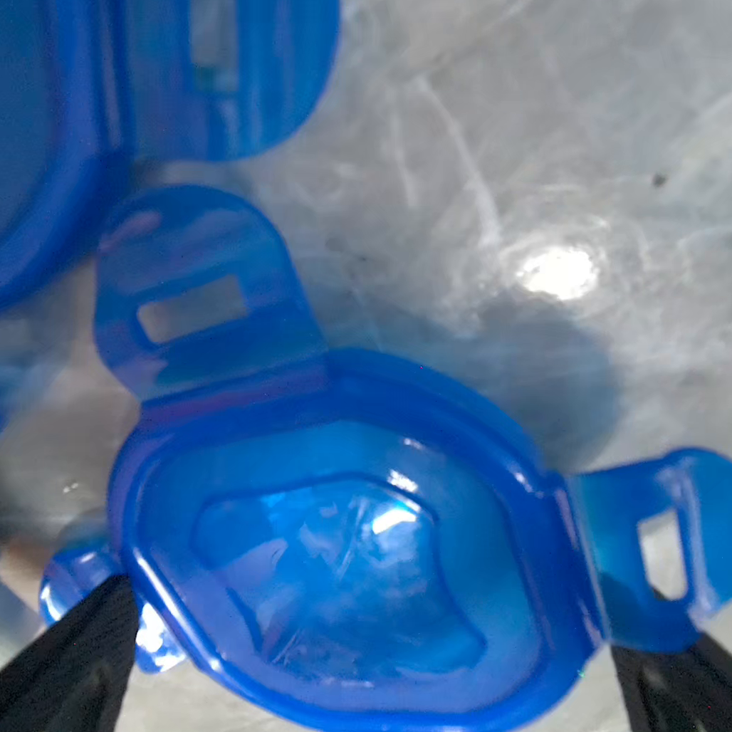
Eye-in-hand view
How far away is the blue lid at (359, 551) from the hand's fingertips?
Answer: 1.8 centimetres
